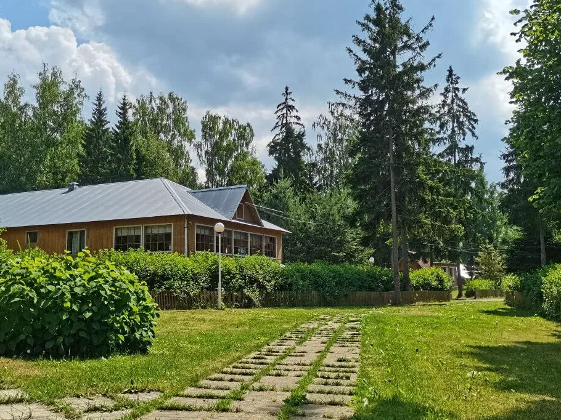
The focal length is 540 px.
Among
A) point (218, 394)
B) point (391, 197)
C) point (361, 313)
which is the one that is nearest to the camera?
point (218, 394)

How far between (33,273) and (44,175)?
47508 mm

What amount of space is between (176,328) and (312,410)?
7.84 metres

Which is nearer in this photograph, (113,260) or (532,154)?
(532,154)

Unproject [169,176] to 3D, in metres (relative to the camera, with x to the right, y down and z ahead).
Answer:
(-10.41, -3.16, 50.07)

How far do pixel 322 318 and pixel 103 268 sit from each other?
35.0 feet

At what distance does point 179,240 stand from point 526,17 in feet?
66.4

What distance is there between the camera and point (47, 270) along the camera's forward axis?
7.21m

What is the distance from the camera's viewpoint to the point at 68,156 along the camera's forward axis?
5145 cm

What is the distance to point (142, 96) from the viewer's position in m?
54.0

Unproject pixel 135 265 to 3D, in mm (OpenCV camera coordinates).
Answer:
(-5238, 2017, 19285)

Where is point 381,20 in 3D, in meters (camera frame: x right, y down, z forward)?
(6.20, -11.74, 33.39)

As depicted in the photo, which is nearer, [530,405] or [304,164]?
[530,405]

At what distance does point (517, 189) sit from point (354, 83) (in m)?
13.6

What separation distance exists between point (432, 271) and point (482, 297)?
12.0 meters

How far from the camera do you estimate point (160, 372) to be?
614 cm

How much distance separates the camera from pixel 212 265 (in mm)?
22021

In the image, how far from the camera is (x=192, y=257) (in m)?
22.1

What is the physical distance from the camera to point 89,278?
7221 mm

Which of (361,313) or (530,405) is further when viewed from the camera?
(361,313)

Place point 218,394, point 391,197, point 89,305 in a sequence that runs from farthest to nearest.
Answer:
point 391,197 → point 89,305 → point 218,394

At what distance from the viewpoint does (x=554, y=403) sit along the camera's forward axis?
5.81 meters

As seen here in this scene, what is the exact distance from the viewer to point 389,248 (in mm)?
41214
